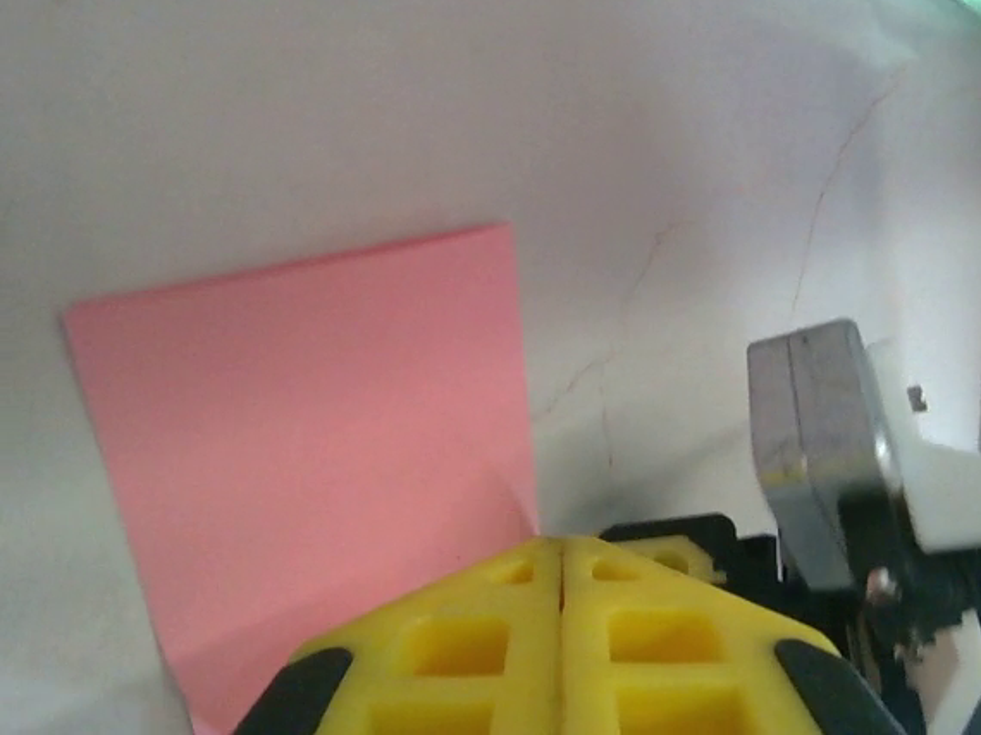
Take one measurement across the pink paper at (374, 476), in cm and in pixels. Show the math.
Real size ≈ 10.3 cm
Edges: (125, 523), (531, 448)
Size in the image = √((531 - 125)² + (523 - 448)²) = 413 px
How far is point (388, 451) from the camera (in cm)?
16.6
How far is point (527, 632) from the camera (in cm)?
6.7
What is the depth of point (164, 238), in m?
0.13
